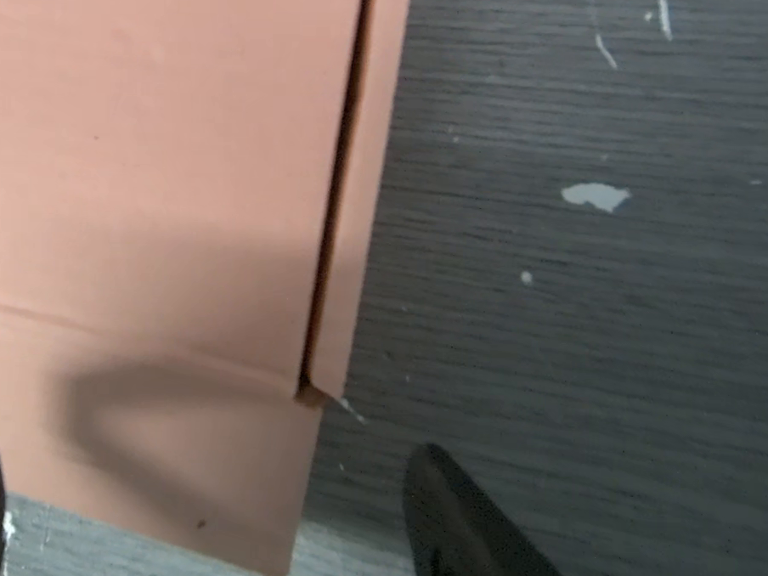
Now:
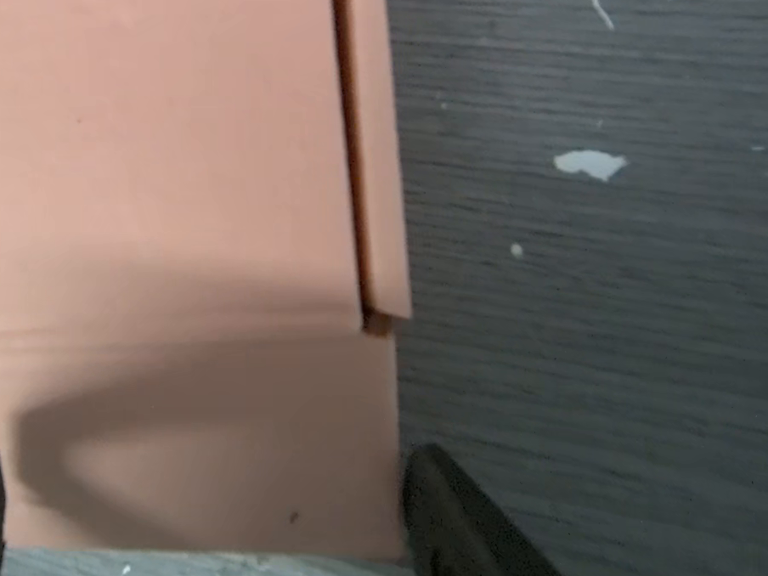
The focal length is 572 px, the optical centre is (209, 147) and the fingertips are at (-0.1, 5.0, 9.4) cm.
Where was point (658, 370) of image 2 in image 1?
[663, 394]
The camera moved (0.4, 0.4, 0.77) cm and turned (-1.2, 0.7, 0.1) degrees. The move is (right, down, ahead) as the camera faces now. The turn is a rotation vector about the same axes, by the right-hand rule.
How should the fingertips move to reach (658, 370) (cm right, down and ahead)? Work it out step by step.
Same point in image 1: (663, 394)
Lens distortion: small
With the camera's turn undone = (663, 394) rotated by (1.2, -0.7, -0.1) degrees = (648, 377)
Parallax in x = 648 - 658 = -10 px
Pixels from centre = 648 - 209 = 439 px
Depth = (focal length × move right - pixels from centre × move ahead) / parallax = (572 × 0.4 - 439 × 0.77) / (-10) = (228.8 - 338.03) / (-10) = -109.23 / (-10) = 10.9 cm
Right of the camera ≈ 8.6 cm
Down from the camera ≈ 4.0 cm
Offset = (right, down, depth) - fingertips = (8.6, 4.0, 10.9) - (-0.1, 5.0, 9.4) = (8.7, -1.0, 1.5) cm
If I closed now, would that point be between the fingertips? no
